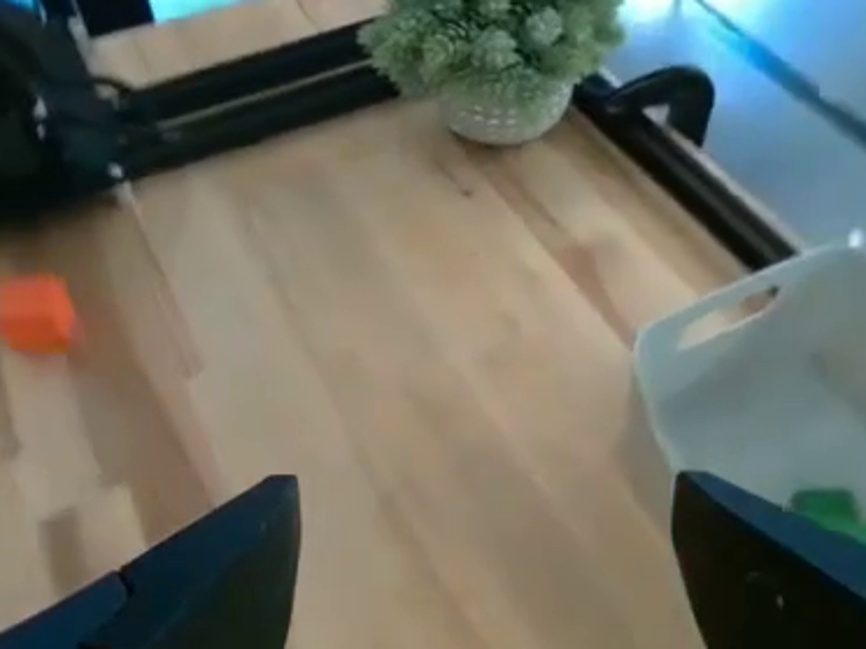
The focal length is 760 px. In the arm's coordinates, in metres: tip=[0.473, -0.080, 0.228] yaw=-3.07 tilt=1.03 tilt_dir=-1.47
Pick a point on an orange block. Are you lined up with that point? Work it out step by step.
Orange block: at (33, 315)
Spot straight below the gripper: below the image
Offset right in the image ≈ -0.233 m
Offset up in the image ≈ 0.223 m
Image right, in the arm's axes = (cos(yaw), sin(yaw)) = (cos(-3.07), sin(-3.07)) = (-0.997, -0.072)
Image up, in the arm's axes = (-sin(yaw), cos(yaw)) = (0.072, -0.997)
Move = offset right × image right + offset up × image up = -0.233 × (-0.997, -0.072) + 0.223 × (0.072, -0.997) = (0.248, -0.206) m
Target = tip + move = (0.473, -0.080) + (0.248, -0.206) = (0.721, -0.286) m
Length of the move = √(0.248² + (-0.206)²) = 0.322 m
Lined up (within 0.02 m)? 0.322 ≥ 0.02, so no
